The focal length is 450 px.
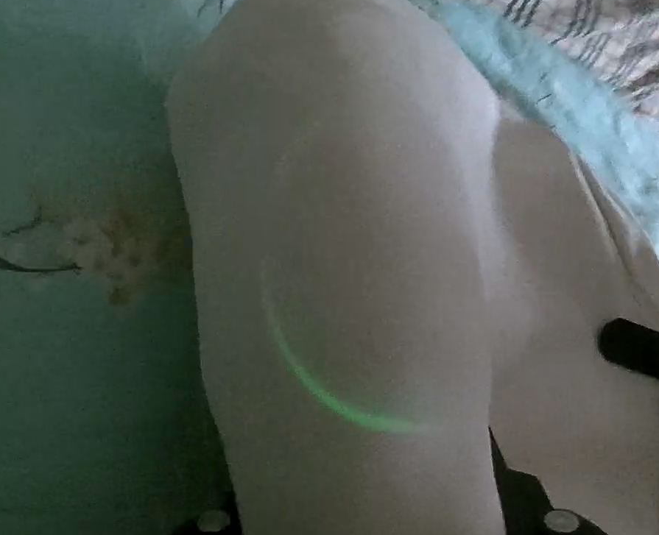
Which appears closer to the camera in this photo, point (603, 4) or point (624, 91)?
point (603, 4)

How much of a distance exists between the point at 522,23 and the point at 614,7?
14.9cm

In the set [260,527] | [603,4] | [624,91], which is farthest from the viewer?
[624,91]

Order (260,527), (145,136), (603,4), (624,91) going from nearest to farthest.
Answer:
(260,527), (145,136), (603,4), (624,91)

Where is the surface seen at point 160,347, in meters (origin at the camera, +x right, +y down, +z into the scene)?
(-0.051, 0.023, 0.129)

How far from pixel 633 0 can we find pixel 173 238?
1.922ft

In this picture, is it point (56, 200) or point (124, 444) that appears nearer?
point (124, 444)

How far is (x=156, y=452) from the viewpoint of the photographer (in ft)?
0.361

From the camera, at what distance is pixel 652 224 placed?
0.394 metres

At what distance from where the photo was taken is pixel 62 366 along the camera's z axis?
0.110 meters

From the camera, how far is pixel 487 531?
0.064 meters

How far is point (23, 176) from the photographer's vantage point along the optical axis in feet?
0.440

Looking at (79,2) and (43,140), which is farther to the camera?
(79,2)

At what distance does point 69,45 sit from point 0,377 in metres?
0.146

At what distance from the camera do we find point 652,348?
0.142 meters

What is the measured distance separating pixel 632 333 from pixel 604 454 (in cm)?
5.1

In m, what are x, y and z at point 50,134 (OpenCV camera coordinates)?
(-0.109, -0.054, 0.147)

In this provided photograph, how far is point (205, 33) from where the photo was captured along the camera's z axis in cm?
20.6

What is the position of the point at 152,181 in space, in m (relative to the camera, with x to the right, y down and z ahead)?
(-0.067, -0.033, 0.159)

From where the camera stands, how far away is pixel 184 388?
0.125 metres

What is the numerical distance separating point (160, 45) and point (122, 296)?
12.9 centimetres

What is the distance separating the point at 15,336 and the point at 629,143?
2.027 feet

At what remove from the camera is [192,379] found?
12.7 cm
